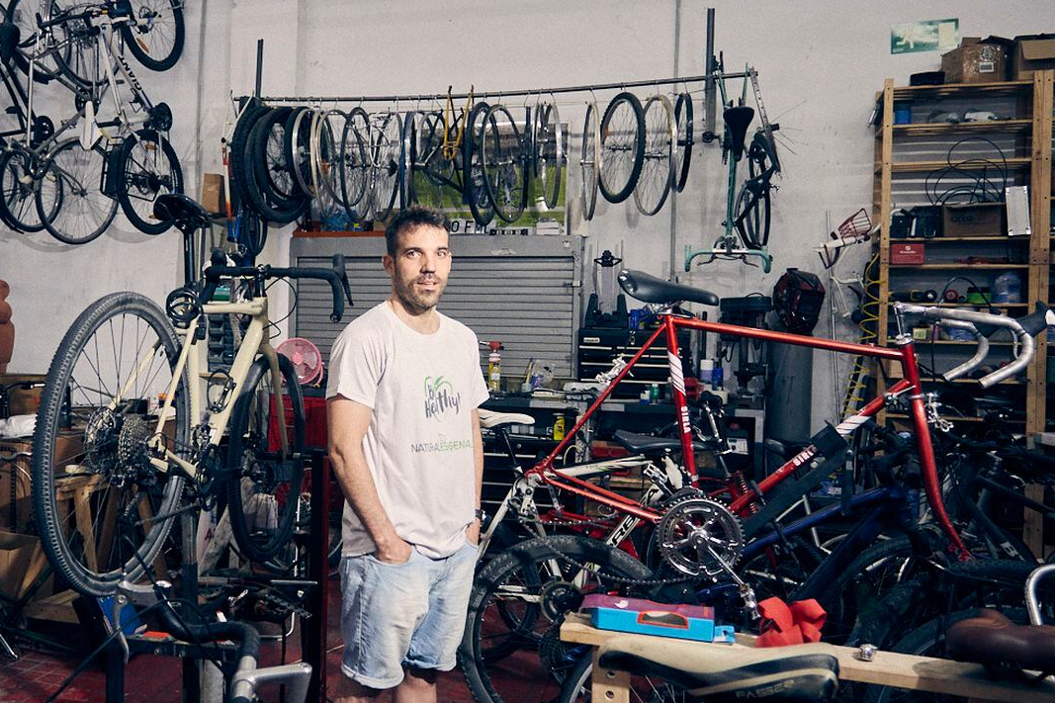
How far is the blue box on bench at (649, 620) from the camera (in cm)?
204.7
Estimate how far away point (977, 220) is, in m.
5.15
